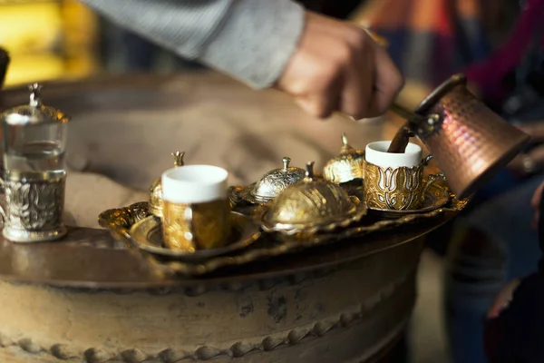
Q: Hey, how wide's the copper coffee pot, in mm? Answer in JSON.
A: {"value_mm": 87}
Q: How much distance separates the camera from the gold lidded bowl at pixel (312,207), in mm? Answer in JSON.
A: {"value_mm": 846}
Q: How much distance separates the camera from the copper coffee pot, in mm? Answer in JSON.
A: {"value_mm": 884}
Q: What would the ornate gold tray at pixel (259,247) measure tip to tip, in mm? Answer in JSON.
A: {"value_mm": 292}
